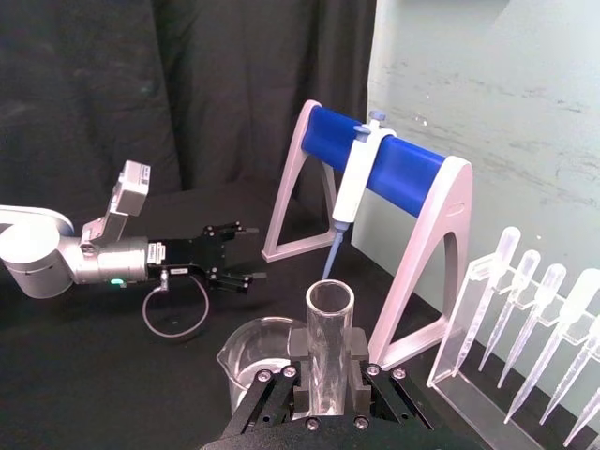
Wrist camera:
### Tell me the distance from the viewpoint to the spot at pixel <238, 343>. (Unit: millimeters)
365 millimeters

### Depth of the spot at pixel <66, 29> from the viewer? (Unit: millimeters)
638 millimeters

### Does the spot at pixel <538, 231> lie farther from the camera than the spot at pixel <473, 344>?
yes

### How far away does the spot at pixel <310, 112> sit from the point where this was shot? (Unit: millimeters)
564 millimeters

### Quick one: depth of the spot at pixel <206, 237>? (Unit: millimeters)
500 millimeters

### Checking: how far is the spot at pixel <165, 310> from my camera right now? (Unit: millimeters)
543 millimeters

